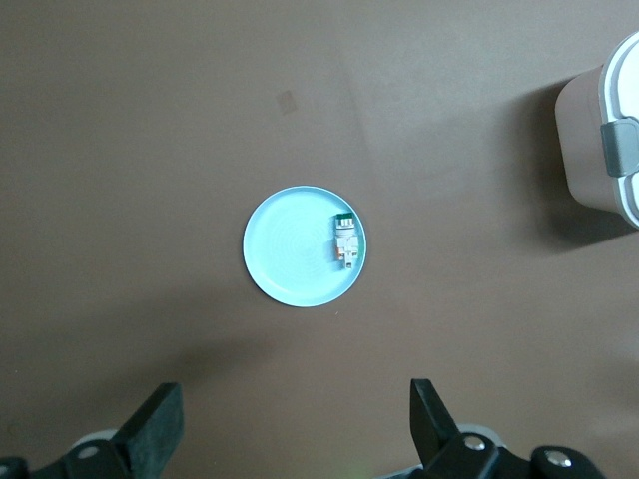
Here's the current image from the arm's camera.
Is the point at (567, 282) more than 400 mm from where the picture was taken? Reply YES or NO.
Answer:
YES
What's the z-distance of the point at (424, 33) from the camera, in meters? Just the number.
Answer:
0.554
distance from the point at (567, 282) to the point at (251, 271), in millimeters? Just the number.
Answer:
507
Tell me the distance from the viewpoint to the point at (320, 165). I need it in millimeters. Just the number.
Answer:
578
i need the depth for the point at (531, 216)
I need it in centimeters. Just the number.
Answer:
60.2
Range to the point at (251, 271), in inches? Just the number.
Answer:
23.1
